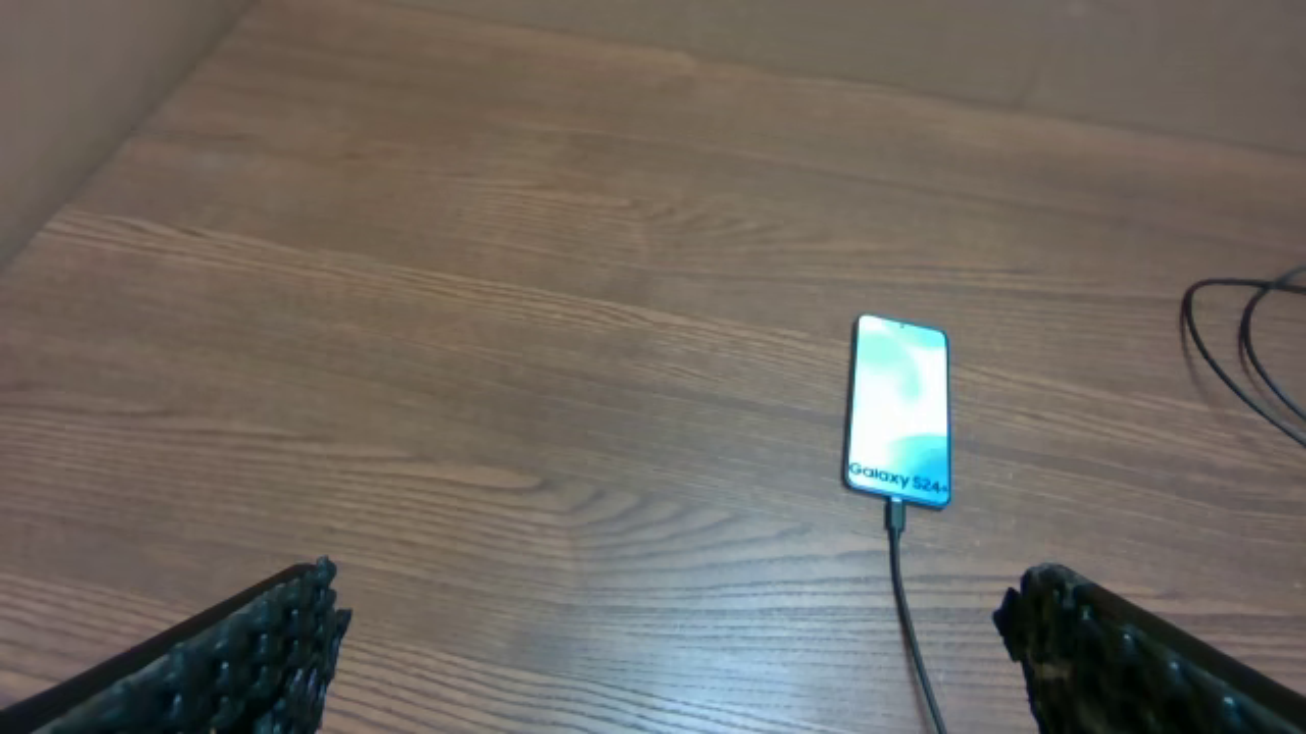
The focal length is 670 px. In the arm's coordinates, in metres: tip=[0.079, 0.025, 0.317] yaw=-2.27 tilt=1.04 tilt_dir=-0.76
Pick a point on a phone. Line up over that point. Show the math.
Phone: at (900, 437)
Where the gripper would land: below the picture
Error right in the picture ≈ 0.215 m
Error up in the picture ≈ 0.201 m
Picture right, in the arm's axes = (cos(yaw), sin(yaw)) = (cos(-2.27), sin(-2.27)) = (-0.644, -0.765)
Picture up, in the arm's axes = (-sin(yaw), cos(yaw)) = (0.765, -0.644)
Move = error right × picture right + error up × picture up = 0.215 × (-0.644, -0.765) + 0.201 × (0.765, -0.644) = (0.015, -0.294) m
Goal = tip + move = (0.079, 0.025) + (0.015, -0.294) = (0.094, -0.269) m
Length of the move = √(0.015² + (-0.294)²) = 0.294 m
Already lined up (within 0.02 m)? 0.294 ≥ 0.02, so no
